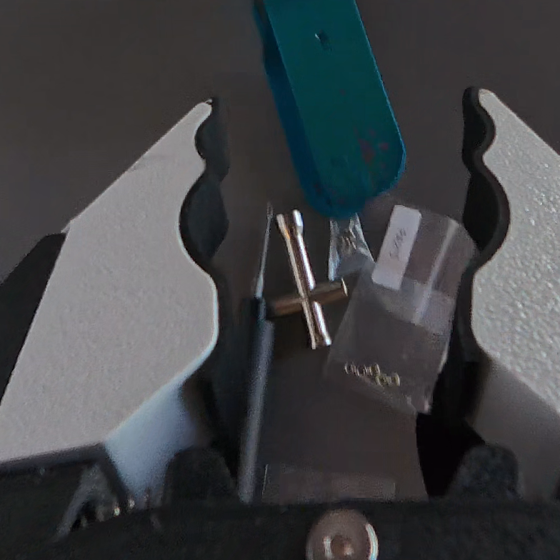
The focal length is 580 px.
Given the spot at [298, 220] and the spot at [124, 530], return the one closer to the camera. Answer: the spot at [124, 530]
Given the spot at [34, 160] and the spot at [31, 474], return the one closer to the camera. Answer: the spot at [31, 474]
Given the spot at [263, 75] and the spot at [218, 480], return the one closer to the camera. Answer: the spot at [218, 480]
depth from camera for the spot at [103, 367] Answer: 78 millimeters
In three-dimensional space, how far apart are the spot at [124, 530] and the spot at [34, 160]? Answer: 183 millimeters
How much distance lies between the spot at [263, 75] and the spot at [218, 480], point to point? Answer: 179 millimeters
